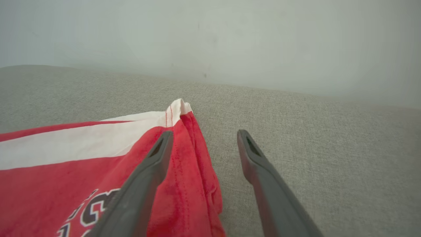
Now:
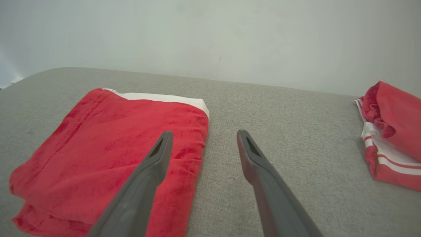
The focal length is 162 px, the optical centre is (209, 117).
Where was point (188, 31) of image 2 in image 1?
[149, 11]
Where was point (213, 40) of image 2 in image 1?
[185, 25]
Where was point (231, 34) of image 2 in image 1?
[210, 15]
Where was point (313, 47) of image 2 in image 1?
[331, 37]
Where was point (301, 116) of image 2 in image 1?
[312, 186]
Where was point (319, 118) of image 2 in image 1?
[343, 189]
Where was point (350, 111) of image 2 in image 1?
[390, 165]
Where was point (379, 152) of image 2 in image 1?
out of view
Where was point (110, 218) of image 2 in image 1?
on the gripper
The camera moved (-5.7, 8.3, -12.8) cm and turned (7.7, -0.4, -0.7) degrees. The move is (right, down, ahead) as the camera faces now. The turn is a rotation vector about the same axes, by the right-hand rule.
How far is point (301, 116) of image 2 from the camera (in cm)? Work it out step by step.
In image 1: (312, 186)
Lens distortion: small
Corrected for the turn = (312, 186) rotated by (-7.7, 0.4, 0.7) degrees = (320, 215)
Shift in y = 215 - 116 = 99 px
Pixels from centre = 215 - 117 = 98 px
Depth = (focal length * move down - pixels from centre * move ahead) / shift = (162 * 8.3 - 98 * (-12.8)) / 99 = (1344.6 - (-1254.4)) / 99 = 2599 / 99 = 26.3 cm
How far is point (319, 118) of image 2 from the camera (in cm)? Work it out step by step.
In image 1: (343, 189)
Lens distortion: too large to triangulate
Depth by eye ~ 25.8 cm
